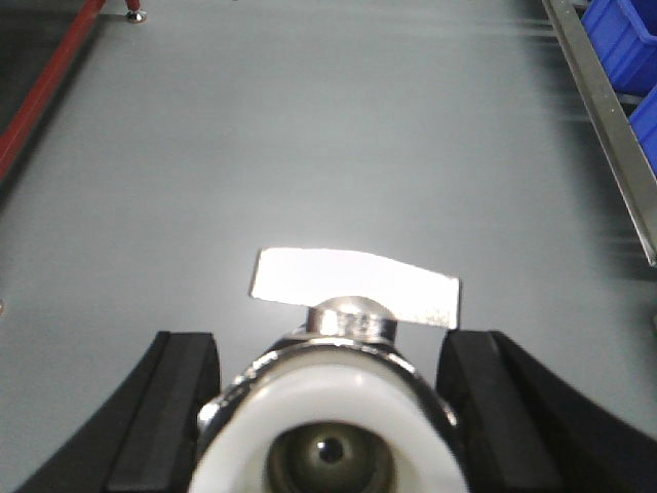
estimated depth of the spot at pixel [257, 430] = 0.086 m
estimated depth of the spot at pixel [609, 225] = 1.483 m
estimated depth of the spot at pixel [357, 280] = 0.108 m
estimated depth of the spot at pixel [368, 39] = 1.995 m
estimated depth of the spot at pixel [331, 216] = 1.450 m
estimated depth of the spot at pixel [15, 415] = 1.150 m
